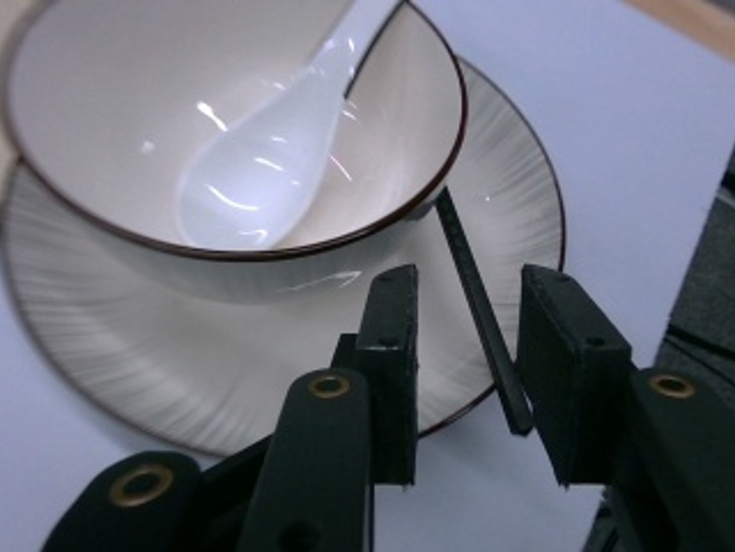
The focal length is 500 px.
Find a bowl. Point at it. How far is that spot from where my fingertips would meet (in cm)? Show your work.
Where the fingertips would meet: at (465, 304), depth ≈ 11.2 cm
Bowl: at (138, 77), depth ≈ 15.1 cm
Forward = object depth − fingertip depth = 15.1 − 11.2 = 3.9 cm
Right of the fingertips ≈ -9.6 cm
Down from the fingertips ≈ -6.7 cm
Distance = √(forward² + right² + down²) = √(3.9² + (-9.6)² + (-6.7)²) = 12.3 cm
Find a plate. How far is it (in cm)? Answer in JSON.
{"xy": [189, 362], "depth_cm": 15.6}
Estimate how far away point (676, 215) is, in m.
0.232
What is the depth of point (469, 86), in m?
0.207
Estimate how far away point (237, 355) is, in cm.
16.1
